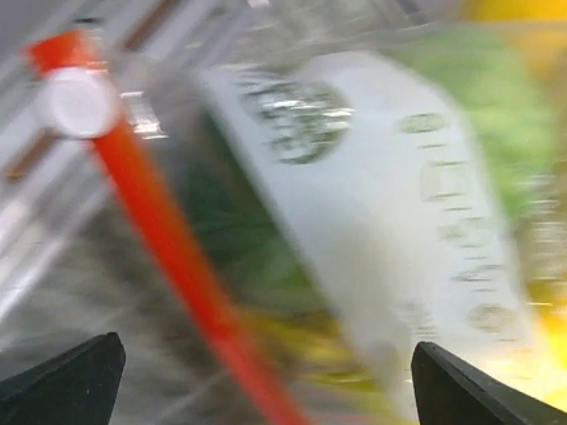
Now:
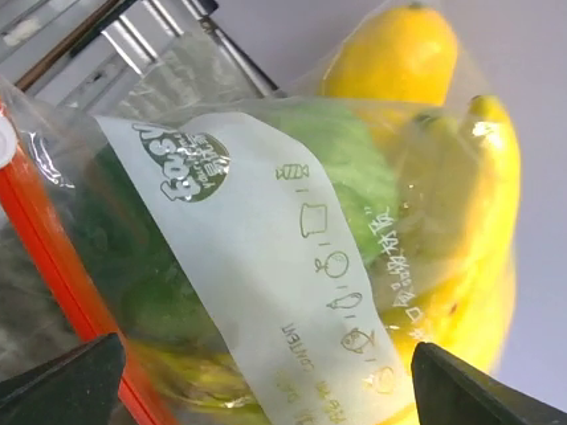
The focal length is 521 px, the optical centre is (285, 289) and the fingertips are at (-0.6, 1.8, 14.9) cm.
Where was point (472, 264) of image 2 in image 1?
out of view
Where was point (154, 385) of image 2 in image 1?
[263, 357]
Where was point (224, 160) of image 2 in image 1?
[343, 113]
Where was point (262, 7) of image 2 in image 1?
out of view
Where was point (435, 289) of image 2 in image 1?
out of view
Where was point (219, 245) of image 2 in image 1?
[331, 213]
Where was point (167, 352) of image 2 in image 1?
[278, 324]
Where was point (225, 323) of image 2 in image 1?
[339, 297]
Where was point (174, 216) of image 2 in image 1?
[282, 180]
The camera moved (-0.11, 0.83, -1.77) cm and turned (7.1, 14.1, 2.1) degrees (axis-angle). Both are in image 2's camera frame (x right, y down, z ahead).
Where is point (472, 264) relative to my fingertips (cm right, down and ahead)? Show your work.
Same point in image 1: out of view, so can't triangulate
Estimated depth ≈ 20.0 cm
Right of the camera = (x - centre x) * depth / focal length = (472 - 285) * 20.0 / 521 = 7.2 cm
Down from the camera = (y - centre y) * depth / focal length = (264 - 289) * 20.0 / 521 = -1.0 cm
Offset = (right, down, depth) - fingertips = (7.2, -1.0, 20.0) - (-0.6, 1.8, 14.9) = (7.8, -2.8, 5.1) cm
Between the fingers? no
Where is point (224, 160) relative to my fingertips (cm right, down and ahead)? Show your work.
Same point in image 1: (343, 113)
Lens distortion: too large to triangulate
Estimated depth ≈ 15.2 cm
Right of the camera = (x - centre x) * depth / focal length = (224 - 285) * 15.2 / 521 = -1.8 cm
Down from the camera = (y - centre y) * depth / focal length = (160 - 289) * 15.2 / 521 = -3.8 cm
Offset = (right, down, depth) - fingertips = (-1.8, -3.8, 15.2) - (-0.6, 1.8, 14.9) = (-1.2, -5.6, 0.3) cm
Between the fingers? no
